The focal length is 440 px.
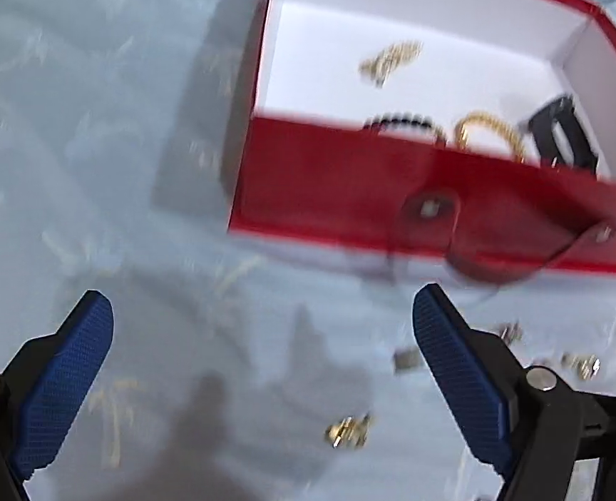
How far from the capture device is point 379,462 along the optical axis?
0.20 m

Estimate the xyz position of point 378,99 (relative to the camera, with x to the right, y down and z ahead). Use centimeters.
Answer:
(5.5, -11.2, 31.6)

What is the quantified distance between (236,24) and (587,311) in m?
0.36

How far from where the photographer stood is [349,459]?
199 mm

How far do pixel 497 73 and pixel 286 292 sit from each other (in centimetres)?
29.7

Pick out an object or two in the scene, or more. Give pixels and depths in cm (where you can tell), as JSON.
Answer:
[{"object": "gold bangle", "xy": [488, 130]}, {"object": "red box", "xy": [467, 200], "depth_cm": 21.2}, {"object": "pale chain", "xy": [391, 61]}, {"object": "black watch", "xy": [563, 135]}]

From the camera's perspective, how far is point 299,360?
218 mm

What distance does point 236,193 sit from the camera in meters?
0.25

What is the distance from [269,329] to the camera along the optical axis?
223 millimetres

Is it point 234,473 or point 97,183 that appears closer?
point 234,473

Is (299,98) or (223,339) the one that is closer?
(223,339)

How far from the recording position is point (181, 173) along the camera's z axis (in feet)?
0.84

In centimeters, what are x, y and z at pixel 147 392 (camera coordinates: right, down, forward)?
(-7.4, 7.1, 19.5)

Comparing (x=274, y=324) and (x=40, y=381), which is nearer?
(x=40, y=381)

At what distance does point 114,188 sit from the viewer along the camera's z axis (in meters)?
0.24

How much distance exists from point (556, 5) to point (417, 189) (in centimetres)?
30.6

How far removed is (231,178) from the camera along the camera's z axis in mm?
261

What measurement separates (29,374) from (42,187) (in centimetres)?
20.1
